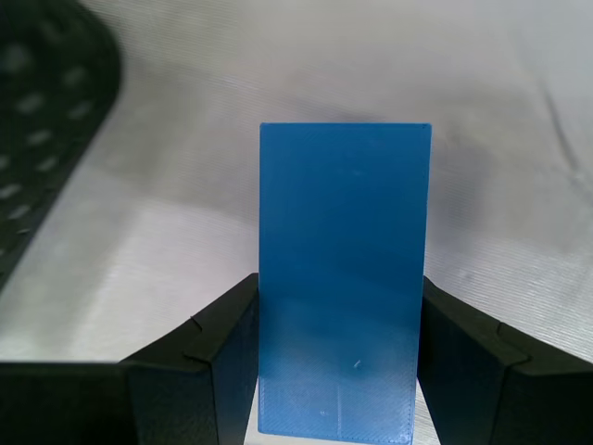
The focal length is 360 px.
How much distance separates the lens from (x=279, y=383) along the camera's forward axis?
0.092m

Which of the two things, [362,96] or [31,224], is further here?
[31,224]

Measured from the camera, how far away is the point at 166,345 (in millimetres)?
63

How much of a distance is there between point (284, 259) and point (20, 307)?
0.485ft

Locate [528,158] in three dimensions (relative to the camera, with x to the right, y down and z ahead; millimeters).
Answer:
(75, -22, 119)

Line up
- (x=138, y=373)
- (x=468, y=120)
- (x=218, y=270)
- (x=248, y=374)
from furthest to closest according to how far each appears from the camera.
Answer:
(x=218, y=270) > (x=468, y=120) > (x=248, y=374) > (x=138, y=373)

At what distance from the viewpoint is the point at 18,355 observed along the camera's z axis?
166 millimetres

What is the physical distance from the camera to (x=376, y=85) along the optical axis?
124mm

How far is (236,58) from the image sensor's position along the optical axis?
0.131 m

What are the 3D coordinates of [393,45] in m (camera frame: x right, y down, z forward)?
(0.031, -0.061, 0.121)

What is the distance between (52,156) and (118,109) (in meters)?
0.030

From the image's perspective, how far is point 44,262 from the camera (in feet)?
0.517

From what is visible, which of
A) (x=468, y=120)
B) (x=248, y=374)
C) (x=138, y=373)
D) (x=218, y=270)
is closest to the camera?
(x=138, y=373)

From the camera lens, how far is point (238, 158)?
0.446ft

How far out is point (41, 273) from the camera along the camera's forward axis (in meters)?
0.159

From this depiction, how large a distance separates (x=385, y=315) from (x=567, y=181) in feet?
0.269

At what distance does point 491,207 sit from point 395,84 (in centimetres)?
5.4

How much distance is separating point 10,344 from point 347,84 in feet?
0.624

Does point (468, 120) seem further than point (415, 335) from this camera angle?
Yes

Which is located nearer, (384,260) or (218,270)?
(384,260)

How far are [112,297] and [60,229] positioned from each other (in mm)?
37

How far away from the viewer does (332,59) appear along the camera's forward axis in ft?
0.411

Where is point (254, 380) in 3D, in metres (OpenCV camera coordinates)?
(-0.012, 0.038, 0.087)
